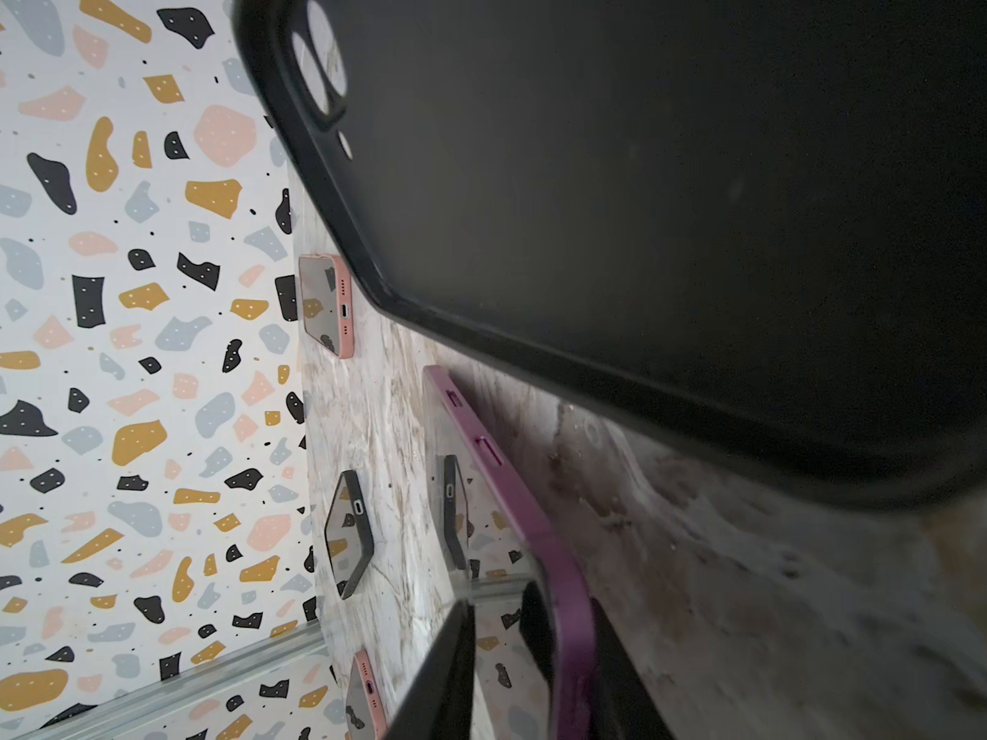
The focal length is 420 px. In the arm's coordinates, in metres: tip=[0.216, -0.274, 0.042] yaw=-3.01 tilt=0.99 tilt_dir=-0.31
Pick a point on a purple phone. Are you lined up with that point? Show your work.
Purple phone: pixel (475, 479)
Spot straight below the gripper: (623, 578)
Gap right in the picture ~ -0.036 m
Gap up in the picture ~ 0.022 m
Picture right, in the arm's axes = (cos(yaw), sin(yaw)) = (cos(-3.01), sin(-3.01)) = (-0.991, -0.131)
Picture up, in the arm's axes = (-sin(yaw), cos(yaw)) = (0.131, -0.991)
Move = gap right * picture right + gap up * picture up = -0.036 * (-0.991, -0.131) + 0.022 * (0.131, -0.991) = (0.039, -0.017) m
New position = tip + move = (0.216, -0.274) + (0.039, -0.017) = (0.255, -0.291) m
Length of the move = sqrt(0.039**2 + (-0.017)**2) = 0.043 m
Lined up (within 0.02 m)? 0.043 >= 0.02, so no
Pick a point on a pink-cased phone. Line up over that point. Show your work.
Pink-cased phone: pixel (570, 610)
Spot straight below the gripper: (623, 578)
Gap right in the picture ~ 0.019 m, after correcting for the viewing angle (in raw pixels, the point is left of the landing spot)
Gap up in the picture ~ 0.015 m, after correcting for the viewing angle (in raw pixels, the point is below the landing spot)
Picture right, in the arm's axes = (cos(yaw), sin(yaw)) = (cos(-3.01), sin(-3.01)) = (-0.991, -0.131)
Picture up, in the arm's axes = (-sin(yaw), cos(yaw)) = (0.131, -0.991)
Move = gap right * picture right + gap up * picture up = 0.019 * (-0.991, -0.131) + 0.015 * (0.131, -0.991) = (-0.017, -0.017) m
New position = tip + move = (0.216, -0.274) + (-0.017, -0.017) = (0.199, -0.291) m
Length of the move = sqrt((-0.017)**2 + (-0.017)**2) = 0.024 m
Lined up already (within 0.02 m)? 0.024 >= 0.02, so no
